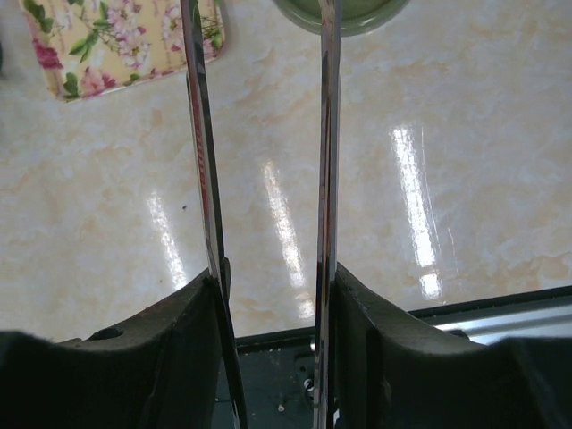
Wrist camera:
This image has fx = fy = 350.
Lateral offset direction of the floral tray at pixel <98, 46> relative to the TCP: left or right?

Left.

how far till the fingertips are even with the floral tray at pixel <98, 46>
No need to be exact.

311 mm.

